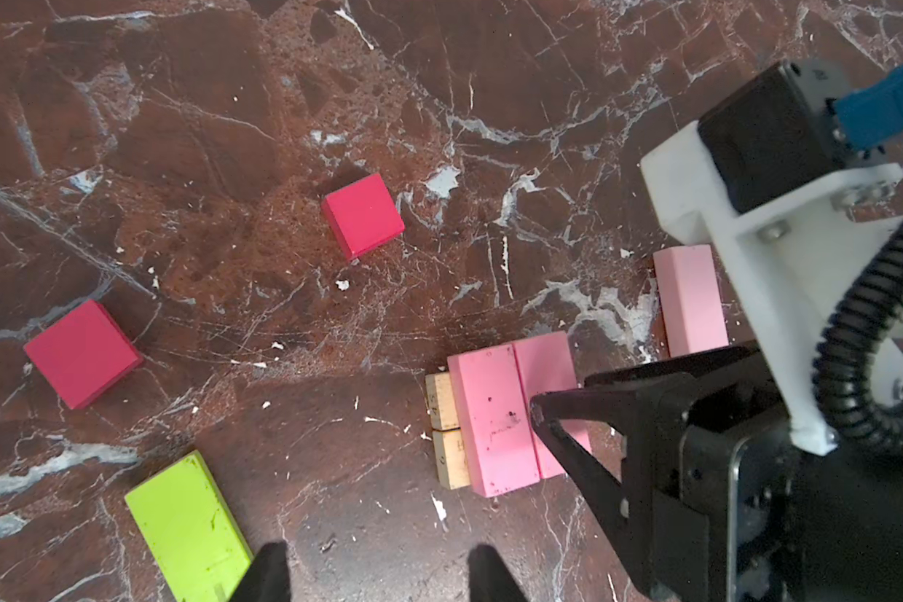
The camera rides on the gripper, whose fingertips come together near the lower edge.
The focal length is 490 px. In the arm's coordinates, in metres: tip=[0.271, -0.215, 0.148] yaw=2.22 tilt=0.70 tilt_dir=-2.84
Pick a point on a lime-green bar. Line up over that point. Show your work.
Lime-green bar: at (177, 506)
Where the gripper would land: (296, 474)
Offset right in the image ≈ -0.050 m
Offset up in the image ≈ -0.008 m
Image right, in the arm's axes = (cos(yaw), sin(yaw)) = (cos(2.22), sin(2.22)) = (-0.605, 0.797)
Image up, in the arm's axes = (-sin(yaw), cos(yaw)) = (-0.797, -0.605)
Move = offset right * image right + offset up * image up = -0.050 * (-0.605, 0.797) + (-0.008) * (-0.797, -0.605) = (0.037, -0.035) m
Target = tip + move = (0.271, -0.215) + (0.037, -0.035) = (0.308, -0.250) m
Distance to move = sqrt(0.037^2 + (-0.035)^2) = 0.051 m
Lined up before the move (within 0.02 m)? 0.051 >= 0.02, so no
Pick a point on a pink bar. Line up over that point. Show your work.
Pink bar: at (691, 305)
Where the gripper would land: (296, 474)
Offset right in the image ≈ 0.218 m
Offset up in the image ≈ 0.079 m
Image right, in the arm's axes = (cos(yaw), sin(yaw)) = (cos(2.22), sin(2.22)) = (-0.605, 0.797)
Image up, in the arm's axes = (-sin(yaw), cos(yaw)) = (-0.797, -0.605)
Move = offset right * image right + offset up * image up = 0.218 * (-0.605, 0.797) + 0.079 * (-0.797, -0.605) = (-0.195, 0.126) m
Target = tip + move = (0.271, -0.215) + (-0.195, 0.126) = (0.076, -0.089) m
Distance to move = sqrt((-0.195)^2 + 0.126^2) = 0.232 m
Lined up before the move (within 0.02 m)? 0.232 >= 0.02, so no
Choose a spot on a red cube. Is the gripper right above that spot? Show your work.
Red cube: at (84, 354)
Where the gripper would land: (296, 474)
Offset right in the image ≈ -0.088 m
Offset up in the image ≈ 0.049 m
Image right, in the arm's axes = (cos(yaw), sin(yaw)) = (cos(2.22), sin(2.22)) = (-0.605, 0.797)
Image up, in the arm's axes = (-sin(yaw), cos(yaw)) = (-0.797, -0.605)
Move = offset right * image right + offset up * image up = -0.088 * (-0.605, 0.797) + 0.049 * (-0.797, -0.605) = (0.014, -0.100) m
Target = tip + move = (0.271, -0.215) + (0.014, -0.100) = (0.285, -0.315) m
Distance to move = sqrt(0.014^2 + (-0.100)^2) = 0.101 m
Lined up (within 0.02 m)? 0.101 >= 0.02, so no
